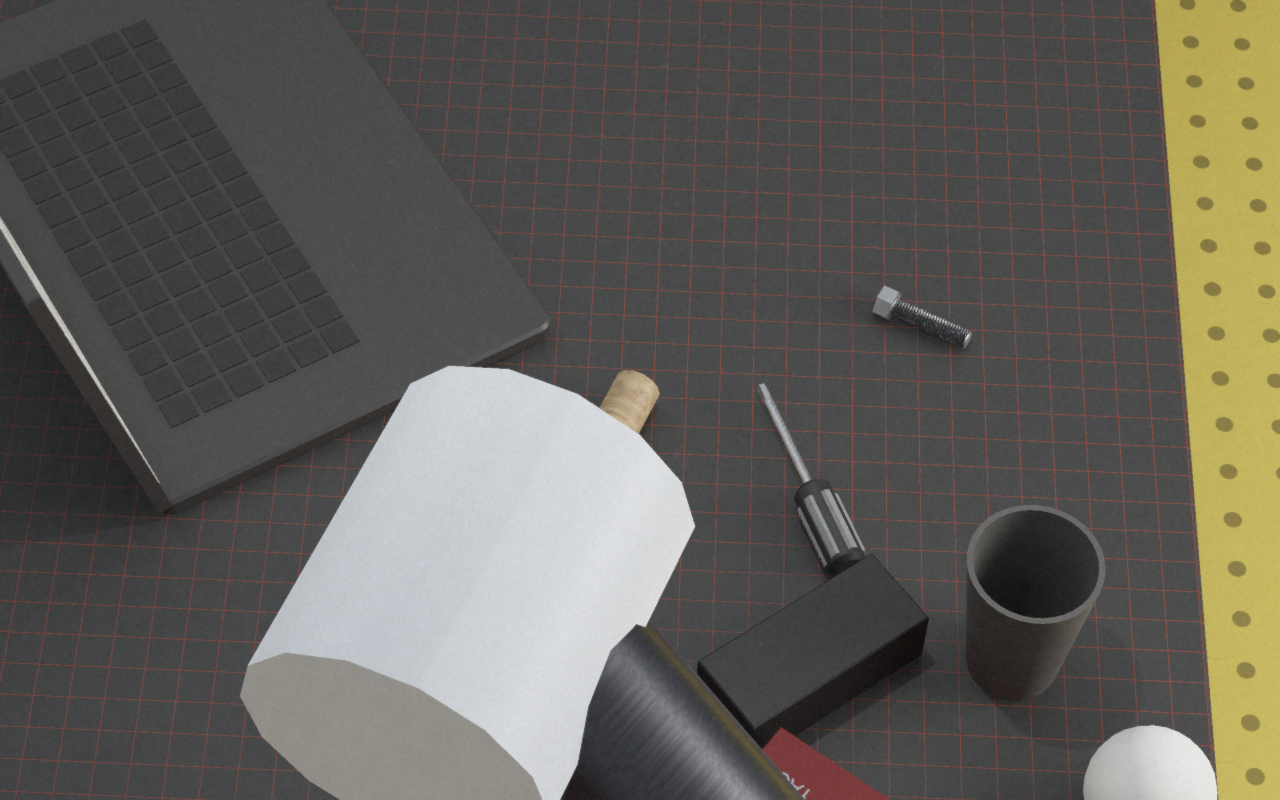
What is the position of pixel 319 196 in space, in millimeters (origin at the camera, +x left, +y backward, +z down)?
(177, -1639, -113)

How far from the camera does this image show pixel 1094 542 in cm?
142.5

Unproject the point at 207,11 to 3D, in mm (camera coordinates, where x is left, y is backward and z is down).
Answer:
(250, -1714, -225)

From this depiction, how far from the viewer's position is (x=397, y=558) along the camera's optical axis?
0.879 m

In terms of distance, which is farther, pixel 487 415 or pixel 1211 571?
pixel 1211 571

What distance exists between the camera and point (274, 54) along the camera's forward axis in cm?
169.6

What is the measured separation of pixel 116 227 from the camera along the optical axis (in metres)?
1.623

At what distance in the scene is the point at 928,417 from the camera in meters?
1.578

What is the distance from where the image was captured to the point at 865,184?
166.6cm

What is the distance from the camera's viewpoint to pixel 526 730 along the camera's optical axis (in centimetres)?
86.9

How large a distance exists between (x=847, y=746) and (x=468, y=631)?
2.059 ft

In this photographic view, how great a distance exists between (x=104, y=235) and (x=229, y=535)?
0.202 meters

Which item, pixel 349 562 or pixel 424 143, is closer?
pixel 349 562

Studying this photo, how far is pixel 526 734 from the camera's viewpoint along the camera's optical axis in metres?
0.869

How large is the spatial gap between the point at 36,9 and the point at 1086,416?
64.6 cm

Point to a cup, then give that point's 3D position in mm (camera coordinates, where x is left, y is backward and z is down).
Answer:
(1028, 582), at (-194, -1478, 91)

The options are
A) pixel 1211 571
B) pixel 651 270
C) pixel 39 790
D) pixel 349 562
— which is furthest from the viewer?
pixel 1211 571

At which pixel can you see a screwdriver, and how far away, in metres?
(819,506), 1.521 metres

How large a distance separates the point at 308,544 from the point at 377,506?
0.635 m
